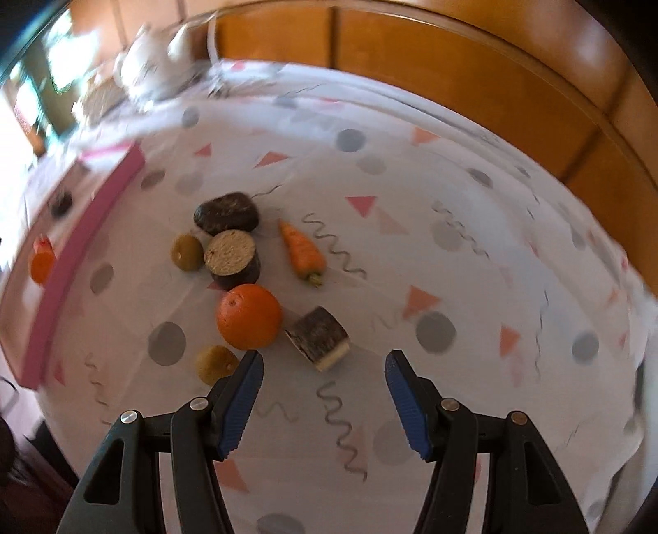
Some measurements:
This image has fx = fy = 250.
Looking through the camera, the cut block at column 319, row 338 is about 4.9 in away.
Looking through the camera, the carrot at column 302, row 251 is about 6.4 in away.
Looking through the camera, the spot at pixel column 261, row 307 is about 5.1 in away.
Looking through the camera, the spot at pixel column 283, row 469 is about 4.7 in away.
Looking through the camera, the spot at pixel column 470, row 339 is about 6.1 in away.
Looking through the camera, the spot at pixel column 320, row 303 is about 6.4 in away.
